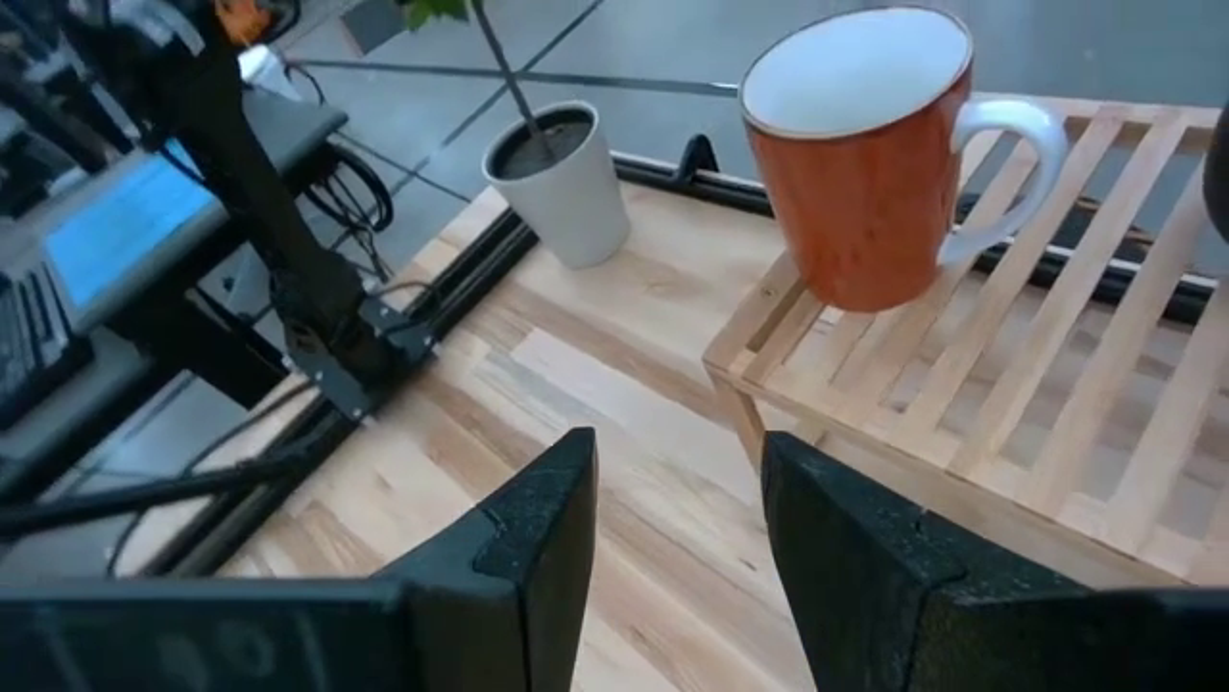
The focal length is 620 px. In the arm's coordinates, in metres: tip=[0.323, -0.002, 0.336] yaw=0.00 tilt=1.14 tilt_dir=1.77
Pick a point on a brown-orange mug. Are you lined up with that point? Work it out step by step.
Brown-orange mug: pixel (865, 156)
Spot straight below the gripper: below the image
Gap right in the image ≈ 0.063 m
Gap up in the image ≈ 0.165 m
Image right, in the arm's axes = (cos(yaw), sin(yaw)) = (cos(0.00), sin(0.00)) = (1.000, 0.000)
Image up, in the arm's axes = (-sin(yaw), cos(yaw)) = (0.000, 1.000)
Move = gap right × image right + gap up × image up = 0.063 × (1.000, 0.000) + 0.165 × (0.000, 1.000) = (0.063, 0.165) m
New position = tip + move = (0.323, -0.002) + (0.063, 0.165) = (0.386, 0.163) m
Distance to move = √(0.063² + 0.165²) = 0.177 m
Lined up (within 0.02 m)? 0.177 ≥ 0.02, so no
